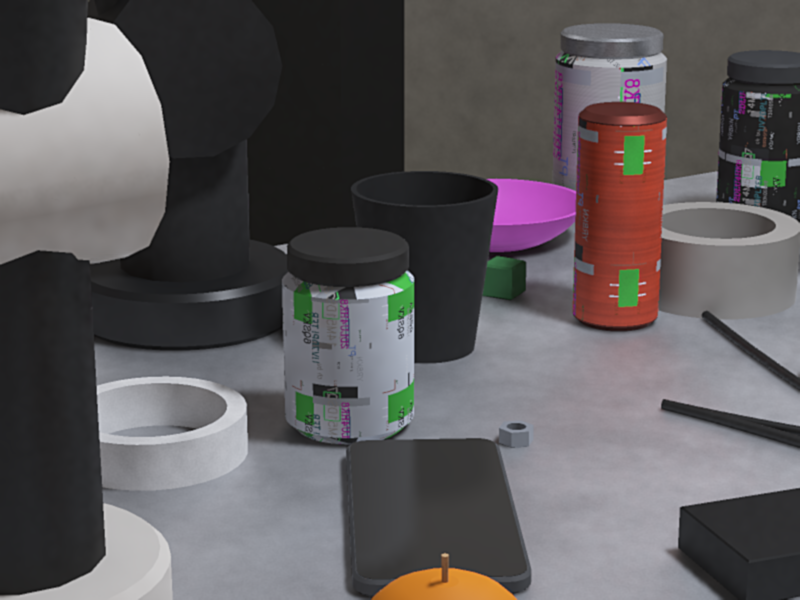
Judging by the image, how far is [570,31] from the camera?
132.8cm

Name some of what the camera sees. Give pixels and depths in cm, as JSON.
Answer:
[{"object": "cube", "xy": [505, 278], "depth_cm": 115.2}, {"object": "jar", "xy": [761, 132], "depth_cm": 124.3}]

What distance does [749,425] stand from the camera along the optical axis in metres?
0.94

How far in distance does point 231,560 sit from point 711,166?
2.97 metres

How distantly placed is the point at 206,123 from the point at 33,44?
1.352 feet

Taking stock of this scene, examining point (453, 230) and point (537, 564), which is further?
point (453, 230)

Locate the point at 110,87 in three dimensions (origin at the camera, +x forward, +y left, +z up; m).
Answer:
(0.654, 0.106, 0.078)

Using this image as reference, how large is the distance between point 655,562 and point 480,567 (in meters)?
0.08

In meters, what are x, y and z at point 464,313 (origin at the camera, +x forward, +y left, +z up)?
(1.037, -0.037, -0.008)

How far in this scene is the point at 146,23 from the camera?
100.8cm

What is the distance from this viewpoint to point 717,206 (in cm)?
119.5

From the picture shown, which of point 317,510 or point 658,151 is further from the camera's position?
point 658,151

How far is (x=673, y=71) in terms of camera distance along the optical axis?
3.62 m

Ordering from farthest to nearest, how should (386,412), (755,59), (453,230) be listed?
(755,59) → (453,230) → (386,412)

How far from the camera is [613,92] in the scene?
1.30 metres

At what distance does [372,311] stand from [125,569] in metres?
0.24

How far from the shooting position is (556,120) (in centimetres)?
134.2

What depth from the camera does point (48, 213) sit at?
64.2cm
